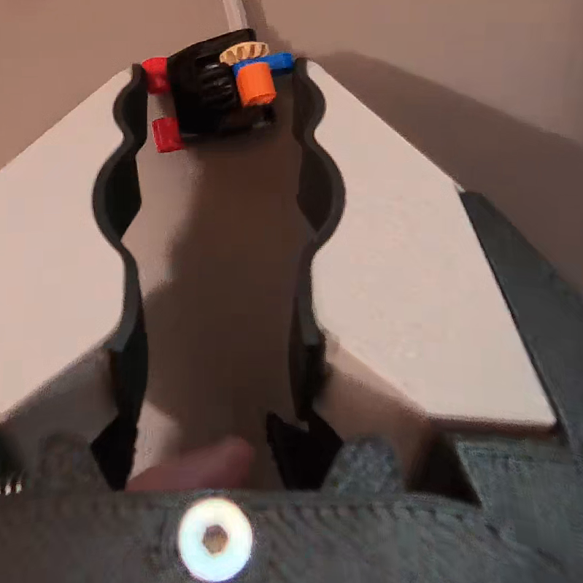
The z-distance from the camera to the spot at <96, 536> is 55mm.
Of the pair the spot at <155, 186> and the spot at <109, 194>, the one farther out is the spot at <155, 186>.
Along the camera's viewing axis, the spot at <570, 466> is 69mm out.
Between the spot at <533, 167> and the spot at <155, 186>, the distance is 95mm.
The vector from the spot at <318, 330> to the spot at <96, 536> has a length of 33mm.
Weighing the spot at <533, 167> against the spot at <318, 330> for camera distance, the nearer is the spot at <318, 330>.
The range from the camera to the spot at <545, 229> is 149mm.
